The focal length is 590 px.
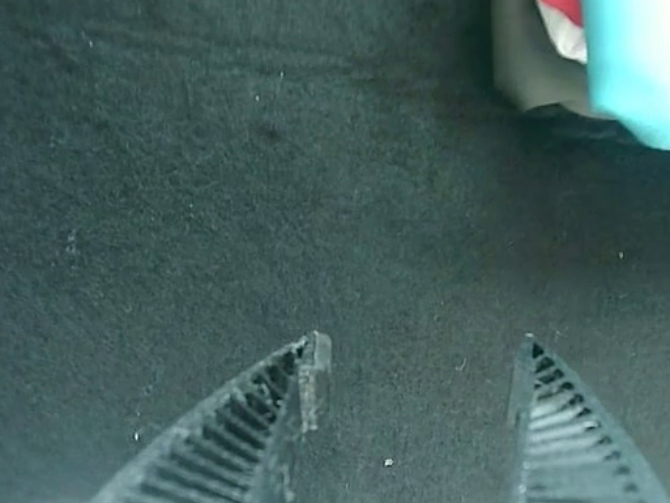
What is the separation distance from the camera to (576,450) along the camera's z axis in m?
0.093

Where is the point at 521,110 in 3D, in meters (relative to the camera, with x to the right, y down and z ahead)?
(0.069, -0.052, 0.217)

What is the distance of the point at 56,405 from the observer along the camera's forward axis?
204 mm

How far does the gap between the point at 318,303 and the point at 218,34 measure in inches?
3.99

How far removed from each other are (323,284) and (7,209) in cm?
11.0

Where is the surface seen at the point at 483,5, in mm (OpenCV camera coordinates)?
(55, -90, 218)

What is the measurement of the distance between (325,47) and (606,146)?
110 millimetres

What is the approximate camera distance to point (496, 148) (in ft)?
0.707

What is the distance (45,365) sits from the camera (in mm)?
204

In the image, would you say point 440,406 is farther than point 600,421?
Yes

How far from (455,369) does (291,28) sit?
0.445ft

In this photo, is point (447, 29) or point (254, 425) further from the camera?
point (447, 29)

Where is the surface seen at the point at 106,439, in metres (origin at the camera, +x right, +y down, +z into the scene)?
(-0.078, 0.064, 0.204)

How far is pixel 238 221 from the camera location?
209 mm

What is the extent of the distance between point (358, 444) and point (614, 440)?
0.412ft

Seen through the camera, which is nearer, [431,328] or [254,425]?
[254,425]

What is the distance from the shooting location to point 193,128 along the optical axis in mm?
211

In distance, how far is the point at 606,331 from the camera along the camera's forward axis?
214 mm

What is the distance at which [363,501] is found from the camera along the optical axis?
0.679 feet

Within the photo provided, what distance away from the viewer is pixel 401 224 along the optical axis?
21.2 centimetres

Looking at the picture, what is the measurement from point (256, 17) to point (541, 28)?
98 millimetres
